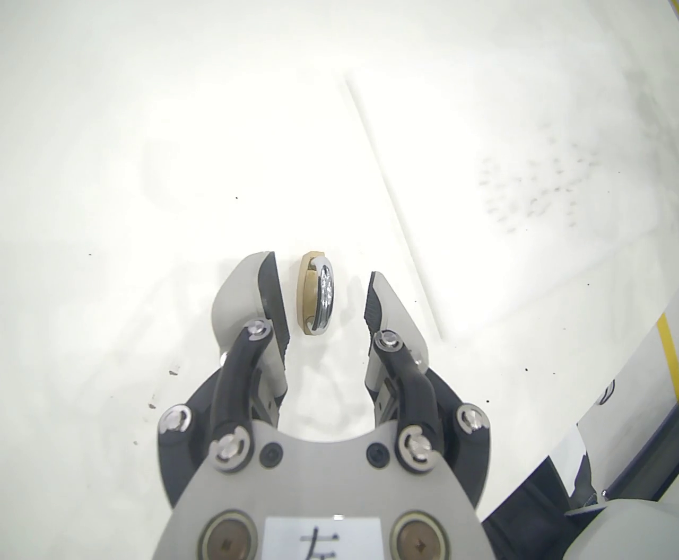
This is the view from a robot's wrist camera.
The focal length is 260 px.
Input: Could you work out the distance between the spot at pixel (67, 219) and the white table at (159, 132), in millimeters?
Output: 73 millimeters
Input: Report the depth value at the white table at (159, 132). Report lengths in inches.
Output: 5.7 inches
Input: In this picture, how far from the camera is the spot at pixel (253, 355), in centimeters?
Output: 7.9 centimeters
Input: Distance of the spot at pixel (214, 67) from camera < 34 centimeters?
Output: yep
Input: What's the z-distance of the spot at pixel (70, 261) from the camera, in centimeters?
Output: 13.8 centimeters
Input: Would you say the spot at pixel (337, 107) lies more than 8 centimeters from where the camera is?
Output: yep
